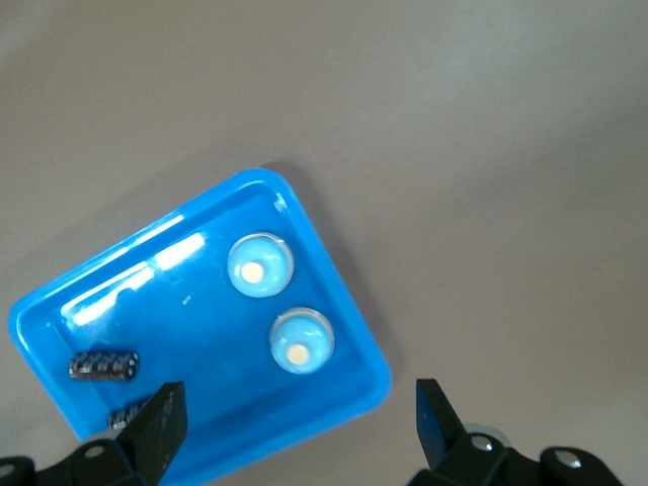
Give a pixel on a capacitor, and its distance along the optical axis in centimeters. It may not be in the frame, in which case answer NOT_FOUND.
(104, 363), 40.4cm
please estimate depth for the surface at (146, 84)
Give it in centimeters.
37.8cm
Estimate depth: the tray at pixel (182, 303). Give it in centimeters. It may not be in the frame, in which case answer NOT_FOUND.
41.0cm
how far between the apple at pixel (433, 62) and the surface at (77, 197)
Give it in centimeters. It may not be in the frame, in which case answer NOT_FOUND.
NOT_FOUND
